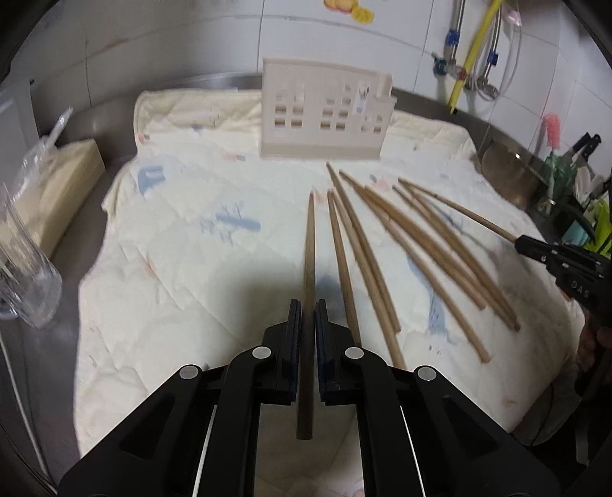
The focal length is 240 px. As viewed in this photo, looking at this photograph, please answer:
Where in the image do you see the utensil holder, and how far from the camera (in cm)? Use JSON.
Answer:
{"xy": [324, 118], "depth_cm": 28.0}

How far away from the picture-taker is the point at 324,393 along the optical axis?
0.07 metres

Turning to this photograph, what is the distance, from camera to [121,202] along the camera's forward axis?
209 millimetres

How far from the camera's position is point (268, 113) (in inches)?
10.49

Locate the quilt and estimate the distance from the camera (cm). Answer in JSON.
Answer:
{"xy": [172, 267], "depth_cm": 17.3}

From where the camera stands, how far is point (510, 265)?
22.4cm

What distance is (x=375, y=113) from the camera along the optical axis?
0.942 feet

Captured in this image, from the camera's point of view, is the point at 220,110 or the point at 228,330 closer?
the point at 228,330

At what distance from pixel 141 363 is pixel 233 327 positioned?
7.5cm

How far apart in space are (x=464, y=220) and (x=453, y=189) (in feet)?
0.28

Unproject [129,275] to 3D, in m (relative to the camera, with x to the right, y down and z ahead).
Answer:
(-0.152, 0.024, 0.157)

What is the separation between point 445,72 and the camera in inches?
13.42

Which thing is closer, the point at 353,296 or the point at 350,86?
the point at 353,296

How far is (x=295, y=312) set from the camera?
10.9 cm

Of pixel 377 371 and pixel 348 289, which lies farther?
pixel 348 289

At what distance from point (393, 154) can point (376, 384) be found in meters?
0.41

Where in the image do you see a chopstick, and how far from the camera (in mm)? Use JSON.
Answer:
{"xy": [309, 244], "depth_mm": 208}

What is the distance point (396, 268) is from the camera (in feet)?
0.66

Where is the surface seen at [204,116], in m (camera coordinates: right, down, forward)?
(-0.164, -0.207, 0.304)

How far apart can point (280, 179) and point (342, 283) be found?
156mm
